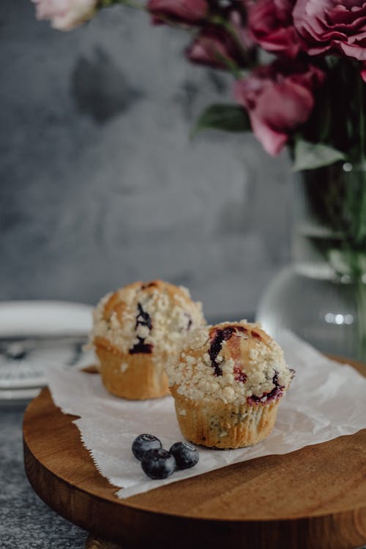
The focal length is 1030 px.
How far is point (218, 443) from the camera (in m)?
0.615
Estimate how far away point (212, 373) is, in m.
0.615
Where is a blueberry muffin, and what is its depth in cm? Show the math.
Pixel: (228, 385)
Endpoints: (209, 445), (247, 323)
Span in pixels = √((247 − 209)² + (445 − 323)²) = 128 px
True span ≈ 7.6 cm
Depth = focal length × true span ÷ span in pixels = 1030 × 7.6 ÷ 128 = 61.2 cm
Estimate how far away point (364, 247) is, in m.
0.760
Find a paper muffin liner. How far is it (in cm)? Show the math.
Pixel: (225, 421)
Endpoints: (178, 419), (273, 424)
Span in pixels = √((273 − 178)² + (424 − 419)²) = 95 px
True span ≈ 5.7 cm
Depth = focal length × true span ÷ span in pixels = 1030 × 5.7 ÷ 95 = 61.8 cm
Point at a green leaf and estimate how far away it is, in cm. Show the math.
Pixel: (223, 118)
Endpoints: (197, 121), (248, 117)
Span in pixels = √((248 − 197)² + (121 − 117)²) = 51 px
True span ≈ 3.9 cm
Depth = focal length × true span ÷ span in pixels = 1030 × 3.9 ÷ 51 = 78.8 cm
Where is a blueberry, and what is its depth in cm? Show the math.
Pixel: (158, 463)
Endpoints: (141, 460), (176, 466)
Span in pixels = √((176 − 141)² + (466 − 460)²) = 36 px
True span ≈ 1.9 cm
Depth = focal length × true span ÷ span in pixels = 1030 × 1.9 ÷ 36 = 54.4 cm
